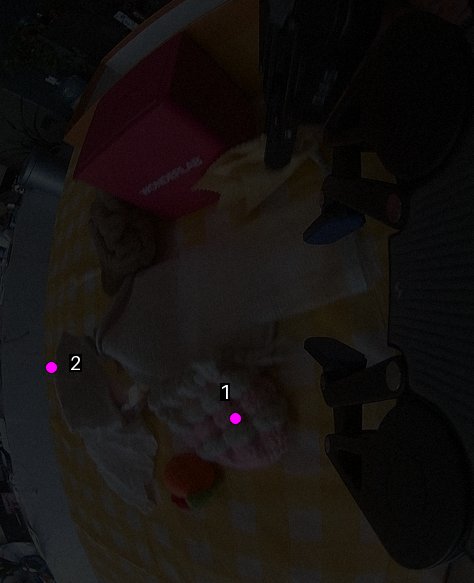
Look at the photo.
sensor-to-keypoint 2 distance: 40.2 cm
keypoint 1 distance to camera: 16.4 cm
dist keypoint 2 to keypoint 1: 40.0 cm
